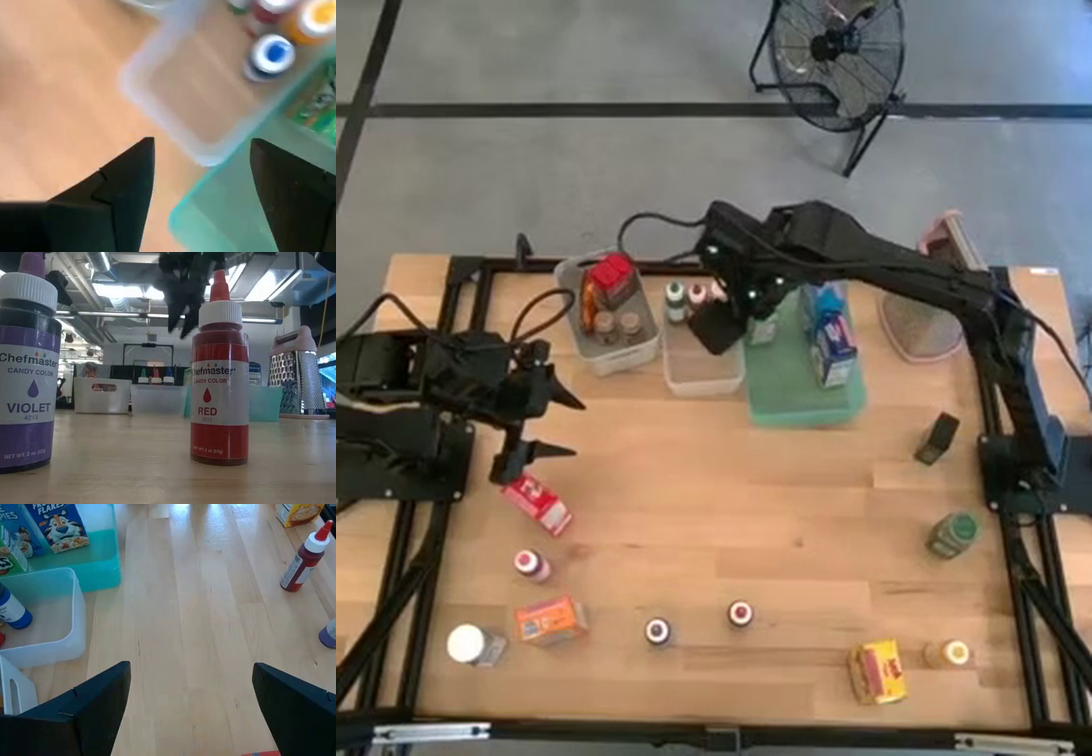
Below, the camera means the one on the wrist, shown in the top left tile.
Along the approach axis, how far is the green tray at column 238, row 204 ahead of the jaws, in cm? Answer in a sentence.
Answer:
The axial distance from the jaws to the green tray at column 238, row 204 is 14.5cm.
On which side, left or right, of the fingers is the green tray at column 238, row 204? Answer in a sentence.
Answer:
To center on the green tray at column 238, row 204, the arm must translate right.
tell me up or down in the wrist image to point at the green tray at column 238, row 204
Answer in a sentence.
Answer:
In this camera frame, the fingers aim at the green tray at column 238, row 204 once they move down.
